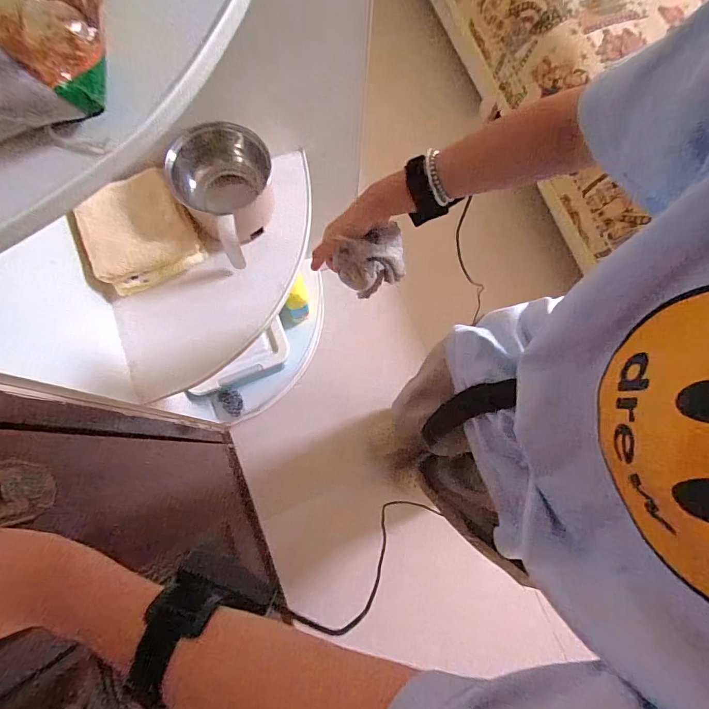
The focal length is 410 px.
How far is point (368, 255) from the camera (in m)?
0.522
